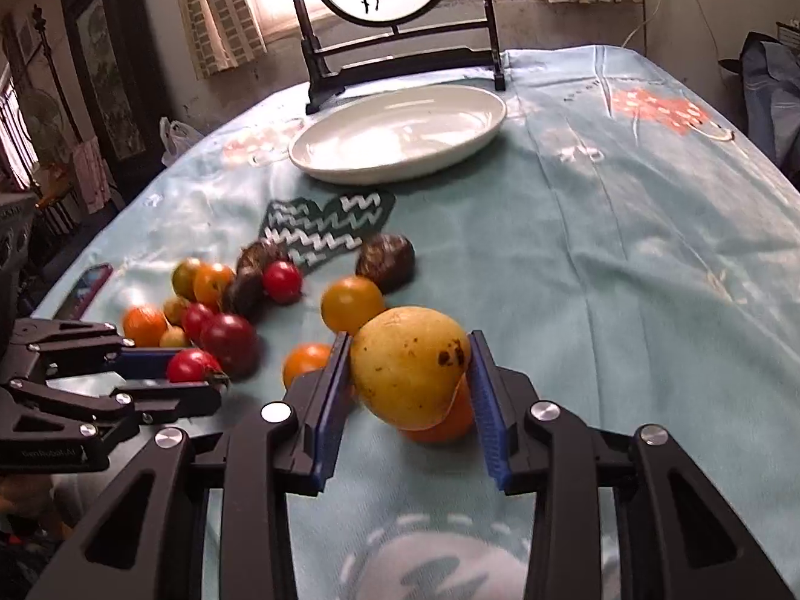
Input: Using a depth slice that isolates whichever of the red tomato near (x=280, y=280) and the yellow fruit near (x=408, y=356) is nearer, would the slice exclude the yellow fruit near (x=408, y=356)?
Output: No
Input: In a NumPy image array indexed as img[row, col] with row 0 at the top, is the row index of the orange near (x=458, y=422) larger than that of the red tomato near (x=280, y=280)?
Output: Yes
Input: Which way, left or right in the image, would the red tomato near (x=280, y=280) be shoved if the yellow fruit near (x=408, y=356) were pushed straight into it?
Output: Left
